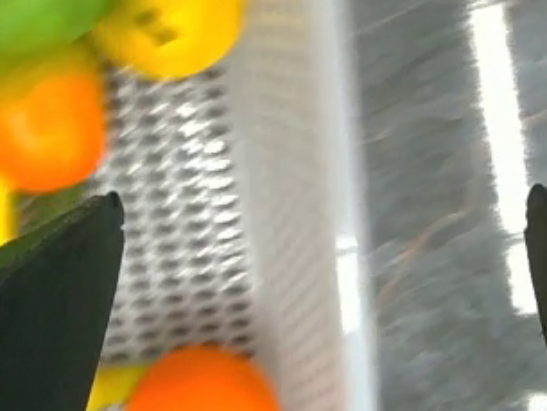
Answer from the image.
Distance, the spot at pixel (323,359) to the spot at pixel (388,13)? Use centimeters.
16.9cm

Estimate the camera's range to the spot at pixel (445,205). Use centimeters.
37.7cm

Depth to the spot at pixel (425,365), please. Use centimeters.
40.6cm

Need the camera-distance difference: the spot at pixel (323,359) minus the spot at pixel (286,2). Use centimeters.
4.3cm

